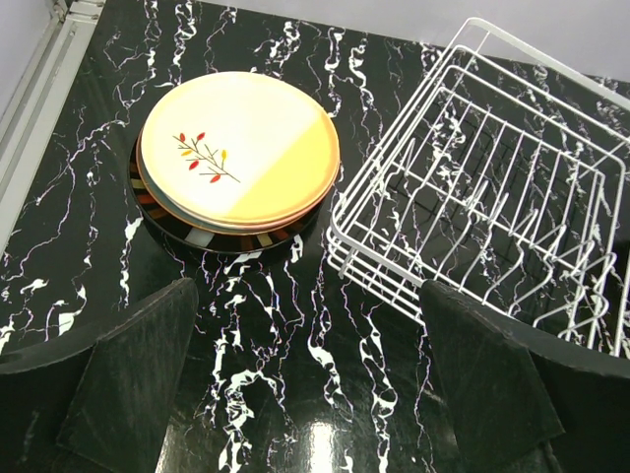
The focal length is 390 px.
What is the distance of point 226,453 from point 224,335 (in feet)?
0.341

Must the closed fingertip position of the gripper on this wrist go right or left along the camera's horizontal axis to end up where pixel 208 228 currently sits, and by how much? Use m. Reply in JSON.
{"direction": "left", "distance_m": 0.104}

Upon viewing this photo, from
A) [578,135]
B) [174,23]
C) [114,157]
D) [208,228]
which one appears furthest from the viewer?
[578,135]

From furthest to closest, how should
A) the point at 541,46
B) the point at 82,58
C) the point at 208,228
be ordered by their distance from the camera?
the point at 541,46 > the point at 82,58 > the point at 208,228

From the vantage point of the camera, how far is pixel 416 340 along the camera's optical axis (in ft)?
1.360

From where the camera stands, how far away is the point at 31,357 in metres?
0.073

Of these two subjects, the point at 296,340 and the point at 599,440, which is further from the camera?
the point at 296,340

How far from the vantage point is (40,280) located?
1.201 ft

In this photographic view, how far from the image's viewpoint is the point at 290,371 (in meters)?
0.375

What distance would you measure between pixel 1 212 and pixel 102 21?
0.311 metres

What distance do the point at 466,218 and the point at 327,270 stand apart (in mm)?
207

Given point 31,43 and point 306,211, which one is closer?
point 306,211

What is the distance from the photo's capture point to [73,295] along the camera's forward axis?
1.201 feet

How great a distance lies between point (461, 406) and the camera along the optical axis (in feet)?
0.365

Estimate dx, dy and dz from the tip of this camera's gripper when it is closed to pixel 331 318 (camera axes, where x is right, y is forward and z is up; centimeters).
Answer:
(1.8, 25.7, -6.4)

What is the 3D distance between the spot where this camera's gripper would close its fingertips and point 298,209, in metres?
0.242

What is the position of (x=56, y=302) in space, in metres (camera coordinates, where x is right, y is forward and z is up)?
(-0.247, 0.360, -0.059)

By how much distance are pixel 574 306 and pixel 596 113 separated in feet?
1.301

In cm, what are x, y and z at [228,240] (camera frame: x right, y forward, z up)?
(-8.9, 39.1, -0.1)

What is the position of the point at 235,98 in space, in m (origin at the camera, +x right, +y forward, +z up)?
(-0.092, 0.438, 0.163)

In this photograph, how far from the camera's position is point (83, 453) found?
7.5cm

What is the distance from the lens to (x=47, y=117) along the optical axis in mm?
454

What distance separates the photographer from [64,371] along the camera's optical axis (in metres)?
0.067

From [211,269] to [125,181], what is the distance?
0.144 meters

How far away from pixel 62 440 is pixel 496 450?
0.302ft

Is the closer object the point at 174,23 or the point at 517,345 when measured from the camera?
the point at 517,345

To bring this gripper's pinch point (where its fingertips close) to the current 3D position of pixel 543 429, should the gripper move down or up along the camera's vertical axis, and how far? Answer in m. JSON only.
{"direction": "down", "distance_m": 0.017}
